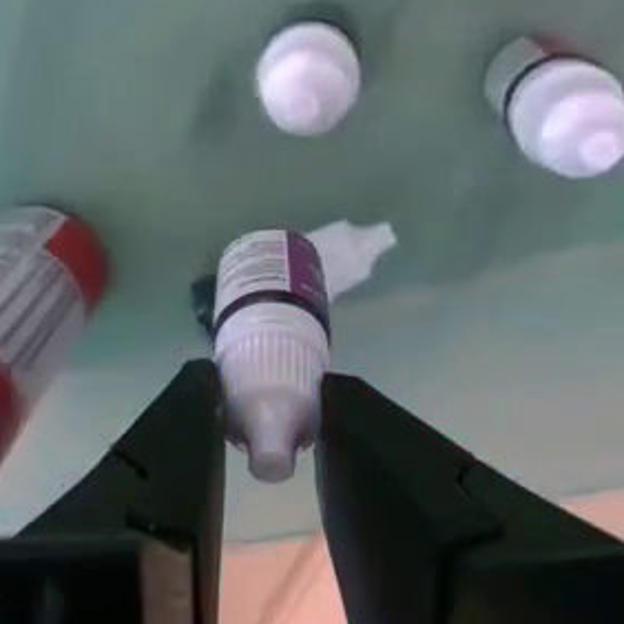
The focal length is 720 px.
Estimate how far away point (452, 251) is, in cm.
16.9
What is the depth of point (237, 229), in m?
0.176
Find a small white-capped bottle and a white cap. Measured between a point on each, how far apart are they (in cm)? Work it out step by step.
Small white-capped bottle: at (556, 98), depth ≈ 11.5 cm
White cap: at (306, 67), depth ≈ 11.6 cm
Offset in the image plane ≈ 4.1 cm
Depth offset = 11.6 − 11.5 = 0.1 cm
Straight-line distance = √(offset in the image plane² + depth offset²) = √(4.1² + 0.1²) = 4.1 cm
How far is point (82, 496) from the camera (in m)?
0.065
